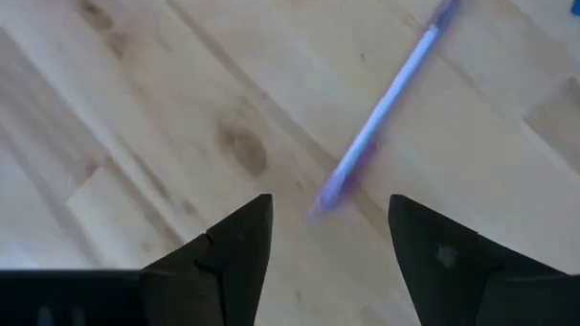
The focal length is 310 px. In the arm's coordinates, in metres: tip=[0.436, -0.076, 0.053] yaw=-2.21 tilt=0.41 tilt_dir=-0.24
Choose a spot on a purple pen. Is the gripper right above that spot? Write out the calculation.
Purple pen: pixel (328, 197)
Spot straight below the gripper: (346, 195)
Error right in the picture ≈ -0.010 m
Error up in the picture ≈ -0.002 m
Picture right, in the arm's axes = (cos(yaw), sin(yaw)) = (cos(-2.21), sin(-2.21)) = (-0.597, -0.803)
Picture up, in the arm's axes = (-sin(yaw), cos(yaw)) = (0.803, -0.597)
Move = error right × picture right + error up × picture up = -0.010 × (-0.597, -0.803) + (-0.002) × (0.803, -0.597) = (0.004, 0.009) m
Goal = tip + move = (0.436, -0.076) + (0.004, 0.009) = (0.440, -0.067) m
Distance to move = √(0.004² + 0.009²) = 0.010 m
Lined up (within 0.02 m)? 0.010 < 0.02, so yes
